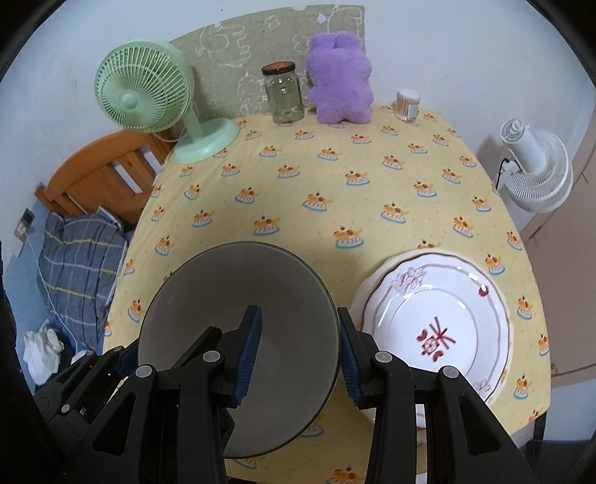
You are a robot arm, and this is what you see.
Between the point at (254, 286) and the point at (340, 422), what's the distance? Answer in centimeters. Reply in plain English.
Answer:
Straight-line distance, the point at (254, 286) to the point at (340, 422): 17.9 centimetres.
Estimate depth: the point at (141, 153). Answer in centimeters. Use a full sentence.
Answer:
The distance from the camera to the point at (141, 153) is 57.3 centimetres.
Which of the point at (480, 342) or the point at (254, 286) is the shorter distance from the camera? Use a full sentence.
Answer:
Of the point at (480, 342) and the point at (254, 286), nearest the camera position is the point at (254, 286).
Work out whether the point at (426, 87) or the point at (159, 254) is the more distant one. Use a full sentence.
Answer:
Comparing the point at (426, 87) with the point at (159, 254), the object at greater depth is the point at (426, 87).
